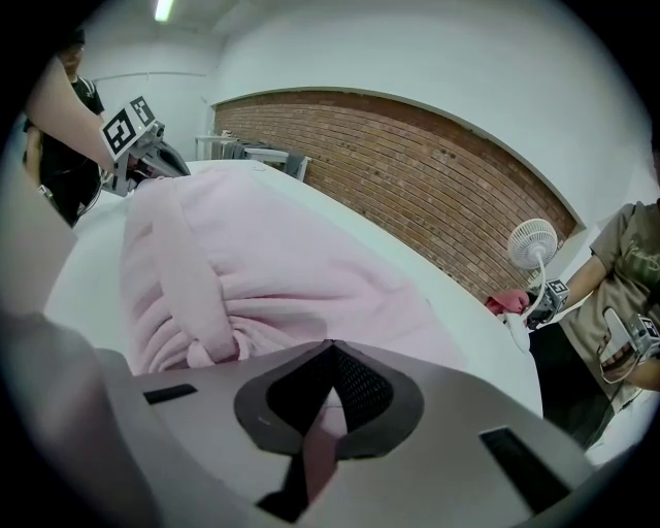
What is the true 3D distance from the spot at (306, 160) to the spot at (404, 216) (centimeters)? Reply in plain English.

The segment joining the spot at (306, 160) and the spot at (404, 216) has a length of 102.7 cm.

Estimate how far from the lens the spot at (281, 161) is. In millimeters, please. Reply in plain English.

From the lens, the spot at (281, 161) is about 1114 mm away.

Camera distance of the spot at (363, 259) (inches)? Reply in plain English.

From where the picture was taken, the spot at (363, 259) is about 9.1 in away.

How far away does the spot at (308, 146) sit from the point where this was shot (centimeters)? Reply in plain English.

The spot at (308, 146) is at a depth of 137.3 cm.

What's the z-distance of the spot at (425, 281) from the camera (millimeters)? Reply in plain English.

The camera is separated from the spot at (425, 281) by 274 mm.

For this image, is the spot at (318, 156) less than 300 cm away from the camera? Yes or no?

Yes

